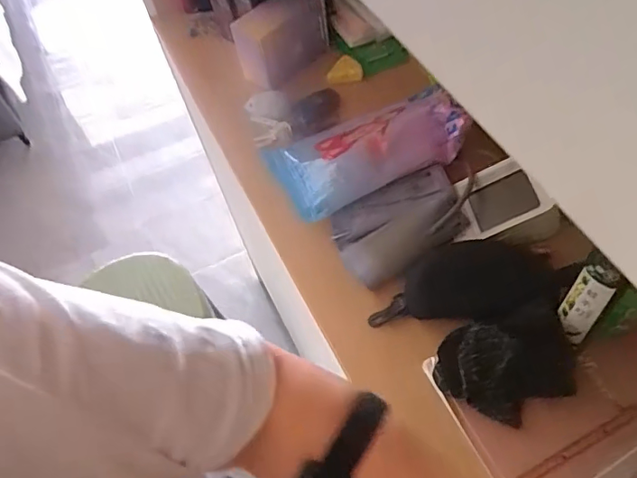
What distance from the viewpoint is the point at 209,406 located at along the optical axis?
27.7cm

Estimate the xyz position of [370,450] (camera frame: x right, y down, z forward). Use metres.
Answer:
(0.031, 0.122, 0.292)

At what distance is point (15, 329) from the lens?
0.219 meters

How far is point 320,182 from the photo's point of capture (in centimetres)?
64.2

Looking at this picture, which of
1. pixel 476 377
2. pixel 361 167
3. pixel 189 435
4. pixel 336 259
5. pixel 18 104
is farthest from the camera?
pixel 18 104

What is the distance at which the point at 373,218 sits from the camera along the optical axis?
624 millimetres

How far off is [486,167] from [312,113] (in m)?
0.267

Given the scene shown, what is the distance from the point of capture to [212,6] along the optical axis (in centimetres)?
98.7

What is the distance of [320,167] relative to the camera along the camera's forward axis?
2.146ft

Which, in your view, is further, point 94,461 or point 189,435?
point 189,435

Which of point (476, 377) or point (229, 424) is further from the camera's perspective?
point (476, 377)

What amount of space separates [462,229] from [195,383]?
0.389 metres

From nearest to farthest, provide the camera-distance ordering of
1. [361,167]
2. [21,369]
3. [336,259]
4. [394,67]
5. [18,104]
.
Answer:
[21,369]
[361,167]
[394,67]
[336,259]
[18,104]

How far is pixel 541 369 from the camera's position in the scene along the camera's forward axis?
464 millimetres

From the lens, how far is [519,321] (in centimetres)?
48.1

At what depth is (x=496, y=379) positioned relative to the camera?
1.530 feet

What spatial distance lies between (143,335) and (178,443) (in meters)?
0.056

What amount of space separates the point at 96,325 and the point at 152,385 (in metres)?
0.037

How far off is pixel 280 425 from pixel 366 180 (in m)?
0.383

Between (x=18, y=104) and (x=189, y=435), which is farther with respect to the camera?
(x=18, y=104)

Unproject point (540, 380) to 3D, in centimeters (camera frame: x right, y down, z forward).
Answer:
(21.3, 13.4, 46.6)

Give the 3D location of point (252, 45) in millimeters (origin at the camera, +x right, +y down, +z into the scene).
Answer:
(-91, -280, 790)

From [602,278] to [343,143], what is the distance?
360 millimetres
